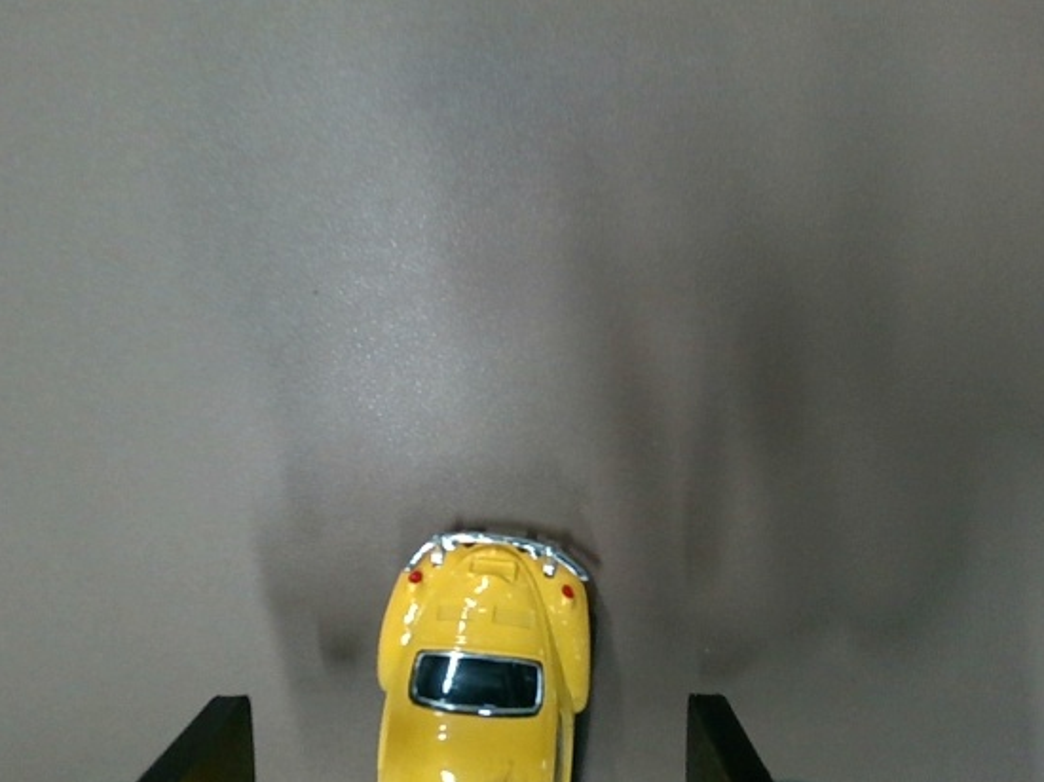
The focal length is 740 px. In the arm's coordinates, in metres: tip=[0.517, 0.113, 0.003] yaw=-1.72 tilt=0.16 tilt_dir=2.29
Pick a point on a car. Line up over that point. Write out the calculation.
Car: pixel (481, 718)
Spot straight below the gripper: (472, 709)
Offset right in the image ≈ 0.005 m
Offset up in the image ≈ 0.012 m
Image right, in the arm's axes = (cos(yaw), sin(yaw)) = (cos(-1.72), sin(-1.72)) = (-0.149, -0.989)
Image up, in the arm's axes = (-sin(yaw), cos(yaw)) = (0.989, -0.149)
Move = offset right · image right + offset up · image up = 0.005 · (-0.149, -0.989) + 0.012 · (0.989, -0.149) = (0.011, -0.007) m
New position = tip + move = (0.517, 0.113) + (0.011, -0.007) = (0.528, 0.106) m
Length of the move = √(0.011² + (-0.007)²) = 0.013 m
Lined up to begin with (within 0.02 m)? 0.013 < 0.02, so yes
